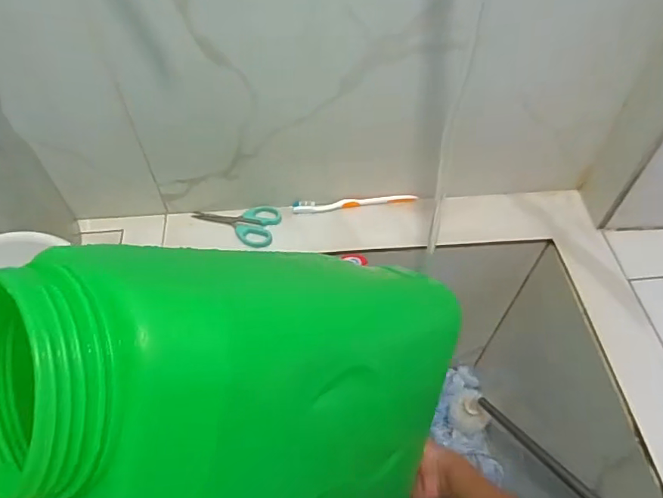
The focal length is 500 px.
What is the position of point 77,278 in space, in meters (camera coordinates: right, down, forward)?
(-0.127, 0.015, 0.248)

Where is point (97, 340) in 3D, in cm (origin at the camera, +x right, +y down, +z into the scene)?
(-11.0, 4.3, 23.4)

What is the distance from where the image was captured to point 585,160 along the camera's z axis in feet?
2.20

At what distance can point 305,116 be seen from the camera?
1.939ft

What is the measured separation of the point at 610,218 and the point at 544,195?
95mm

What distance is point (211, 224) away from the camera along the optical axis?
69.2 cm

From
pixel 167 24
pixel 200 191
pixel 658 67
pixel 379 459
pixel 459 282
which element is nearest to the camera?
pixel 379 459

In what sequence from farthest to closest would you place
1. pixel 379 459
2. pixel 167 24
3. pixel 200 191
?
pixel 200 191 > pixel 167 24 > pixel 379 459

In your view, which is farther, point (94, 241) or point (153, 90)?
point (94, 241)

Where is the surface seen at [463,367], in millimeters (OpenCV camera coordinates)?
(254, 227, 956)

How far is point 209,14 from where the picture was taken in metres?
0.48

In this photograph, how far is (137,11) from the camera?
48.7 centimetres

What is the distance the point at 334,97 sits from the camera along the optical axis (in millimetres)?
573

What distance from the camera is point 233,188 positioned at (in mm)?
679

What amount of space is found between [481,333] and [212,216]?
55.6 cm

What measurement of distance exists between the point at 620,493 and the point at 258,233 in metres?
0.53

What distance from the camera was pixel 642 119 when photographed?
1.893 ft

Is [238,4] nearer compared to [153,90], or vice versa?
[238,4]

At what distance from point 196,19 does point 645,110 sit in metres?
0.50

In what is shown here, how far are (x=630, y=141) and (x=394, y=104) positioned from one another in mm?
288

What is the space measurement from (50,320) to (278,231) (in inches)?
18.35

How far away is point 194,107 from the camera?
575 millimetres

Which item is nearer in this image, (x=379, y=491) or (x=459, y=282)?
(x=379, y=491)
